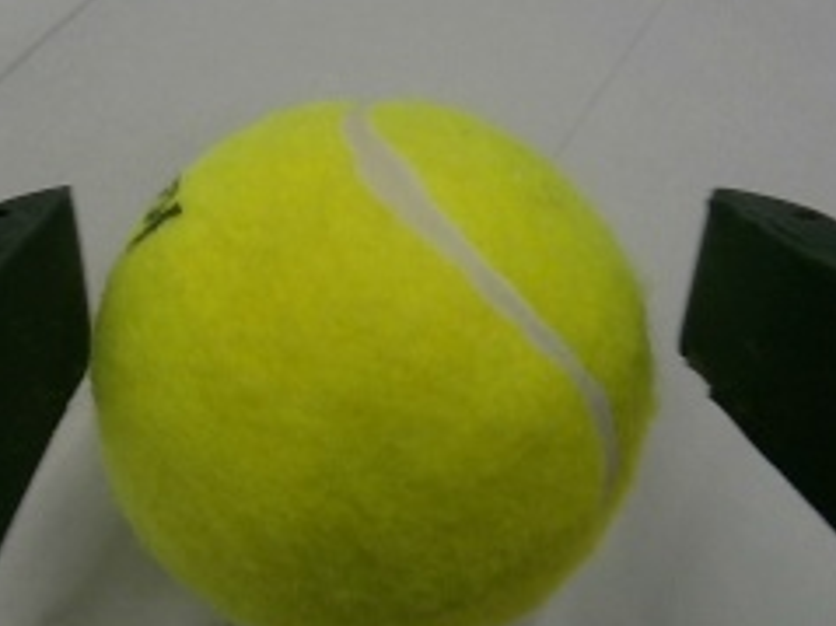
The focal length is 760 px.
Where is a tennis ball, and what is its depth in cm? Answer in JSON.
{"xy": [372, 358], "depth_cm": 6.5}
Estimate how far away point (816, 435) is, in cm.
7.7
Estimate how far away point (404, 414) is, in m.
0.065
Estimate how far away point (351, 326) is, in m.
0.066
